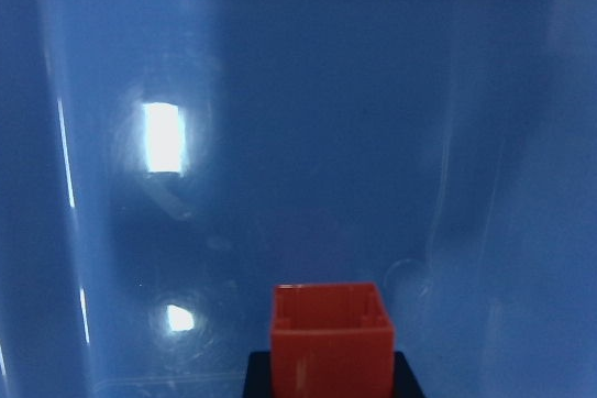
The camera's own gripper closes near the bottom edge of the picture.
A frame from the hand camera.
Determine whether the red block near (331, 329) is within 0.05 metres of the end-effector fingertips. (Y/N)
Y
